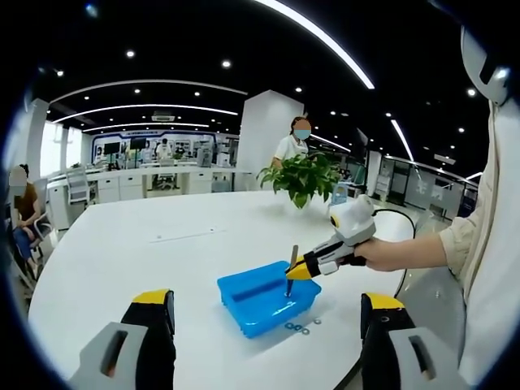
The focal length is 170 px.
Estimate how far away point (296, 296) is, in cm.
33.6
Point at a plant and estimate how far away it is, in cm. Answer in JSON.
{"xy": [305, 176], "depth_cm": 72.2}
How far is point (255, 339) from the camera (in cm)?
22.6
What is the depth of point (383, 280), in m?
0.393
